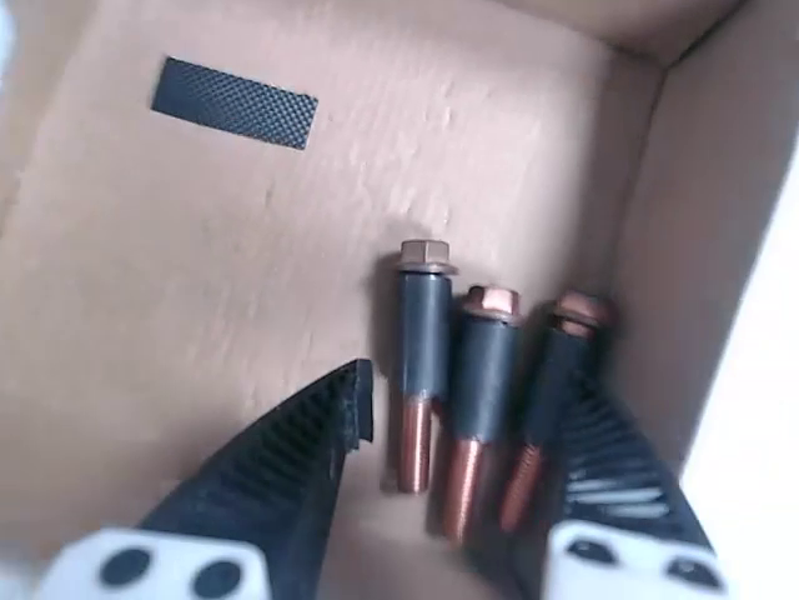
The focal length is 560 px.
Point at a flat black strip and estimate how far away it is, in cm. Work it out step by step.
Location: (234, 103)
Edge pixels: (156, 83), (311, 126)
Apparent size = √((311 - 156)² + (126 - 83)²) = 161 px
Actual size ≈ 4.9 cm
Depth = focal length · actual size / apparent size = 560 · 4.9 / 161 = 17.0 cm
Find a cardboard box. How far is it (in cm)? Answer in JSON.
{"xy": [187, 300], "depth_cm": 17.2}
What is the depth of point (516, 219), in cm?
17.9
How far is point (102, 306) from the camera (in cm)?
17.1
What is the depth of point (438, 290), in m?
0.159
